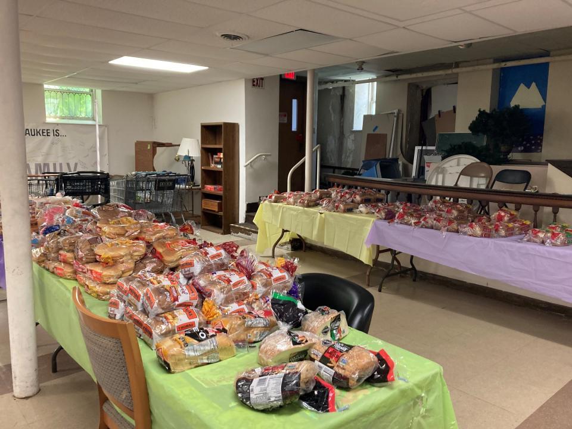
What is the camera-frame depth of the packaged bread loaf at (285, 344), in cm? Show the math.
Edge pixels: (258, 350), (320, 339)
True size parallel to the image plane ≈ 20.8 cm
Apparent size = √((320 - 258)² + (350 - 339)²) = 63 px
Focal length ≈ 450 px
Depth = focal length · true size / apparent size = 450 · 20.8 / 63 = 148.6 cm
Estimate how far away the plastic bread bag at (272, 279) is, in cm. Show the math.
Edge pixels: (251, 284), (293, 277)
True size parallel to the image plane ≈ 19.2 cm
Apparent size = √((293 - 251)² + (284 - 277)²) = 43 px
Depth = focal length · true size / apparent size = 450 · 19.2 / 43 = 200.9 cm
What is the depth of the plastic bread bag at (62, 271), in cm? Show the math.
Edge pixels: (46, 266), (75, 273)
True size parallel to the image plane ≈ 16.7 cm
Apparent size = √((75 - 46)² + (273 - 266)²) = 30 px
Depth = focal length · true size / apparent size = 450 · 16.7 / 30 = 250.5 cm
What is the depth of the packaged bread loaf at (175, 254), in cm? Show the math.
Edge pixels: (153, 248), (198, 248)
True size parallel to the image plane ≈ 24.9 cm
Apparent size = 198 - 153 = 45 px
Depth = focal length · true size / apparent size = 450 · 24.9 / 45 = 249.0 cm
